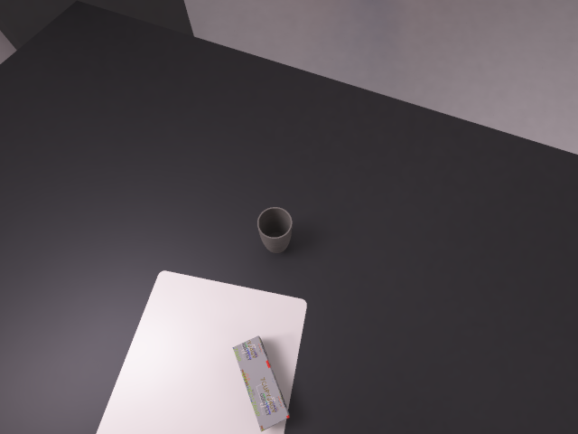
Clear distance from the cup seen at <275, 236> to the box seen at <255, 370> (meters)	0.116
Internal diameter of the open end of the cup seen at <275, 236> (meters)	0.043
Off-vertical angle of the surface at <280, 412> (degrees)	90
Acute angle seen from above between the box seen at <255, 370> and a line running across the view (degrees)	66
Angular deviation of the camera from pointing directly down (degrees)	26
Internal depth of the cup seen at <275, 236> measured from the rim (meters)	0.068
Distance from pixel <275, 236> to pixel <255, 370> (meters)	0.189
